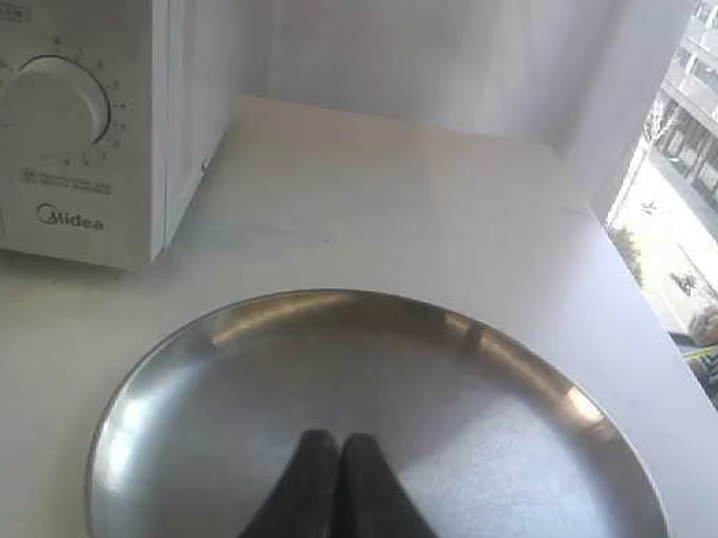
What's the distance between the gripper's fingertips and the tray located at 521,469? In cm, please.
24.8 cm

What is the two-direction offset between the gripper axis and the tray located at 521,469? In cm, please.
right by 9.4 cm, then down by 12.7 cm

